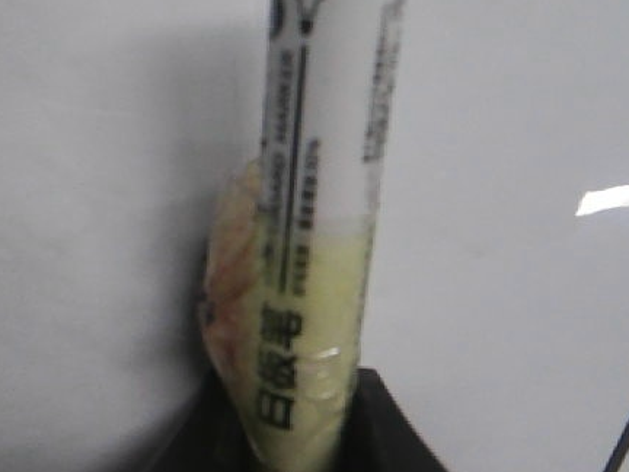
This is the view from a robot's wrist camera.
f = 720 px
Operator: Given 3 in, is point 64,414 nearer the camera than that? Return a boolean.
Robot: false
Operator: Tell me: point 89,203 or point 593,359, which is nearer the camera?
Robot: point 89,203
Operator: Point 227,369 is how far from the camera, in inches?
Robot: around 4.2 in
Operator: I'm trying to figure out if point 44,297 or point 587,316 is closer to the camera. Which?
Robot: point 44,297
